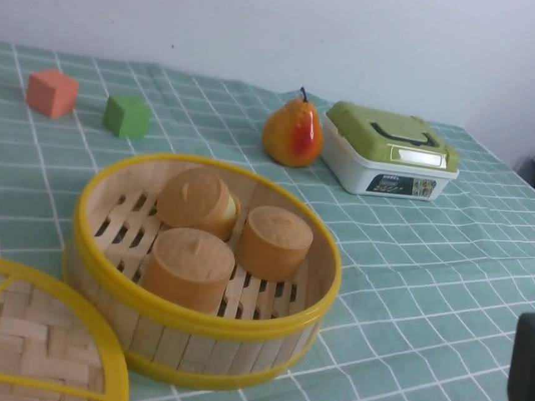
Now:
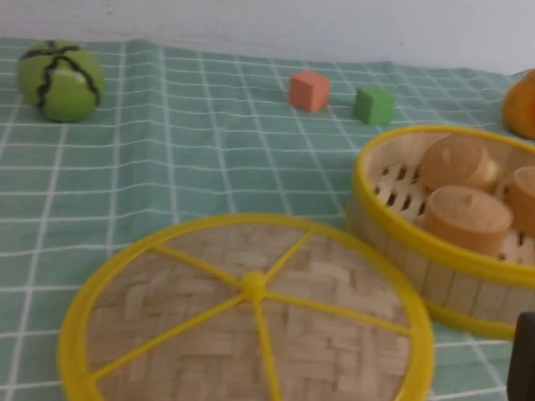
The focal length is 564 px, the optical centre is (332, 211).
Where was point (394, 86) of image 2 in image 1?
[157, 94]
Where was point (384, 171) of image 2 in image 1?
[120, 200]
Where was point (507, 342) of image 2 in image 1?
[212, 392]
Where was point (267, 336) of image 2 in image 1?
out of view
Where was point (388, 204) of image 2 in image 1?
[115, 241]
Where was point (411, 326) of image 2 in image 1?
[106, 390]
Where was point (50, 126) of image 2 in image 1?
out of view
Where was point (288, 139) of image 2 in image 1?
[15, 150]
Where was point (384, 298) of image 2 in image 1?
[82, 358]
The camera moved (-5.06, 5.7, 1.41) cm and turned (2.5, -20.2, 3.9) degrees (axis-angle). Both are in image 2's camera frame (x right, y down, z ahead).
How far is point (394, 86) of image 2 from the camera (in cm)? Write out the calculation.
In image 1: (157, 94)
Lens distortion: small
Without the rotation = (157, 94) rotated by (-2.5, 20.2, -3.9) degrees = (355, 129)
Disparity in y = 129 - 86 = 43 px
Pixels from centre = 129 - 211 = -82 px
Depth = (focal length · move down - pixels from centre · move ahead) / disparity = (564 · 5.7 - (-82) · 1.41) / 43 = (3214.8 - (-115.62)) / 43 = 3330.42 / 43 = 77.5 cm
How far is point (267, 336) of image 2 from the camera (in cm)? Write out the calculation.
In image 1: out of view, so can't triangulate
Depth ≈ 31.3 cm
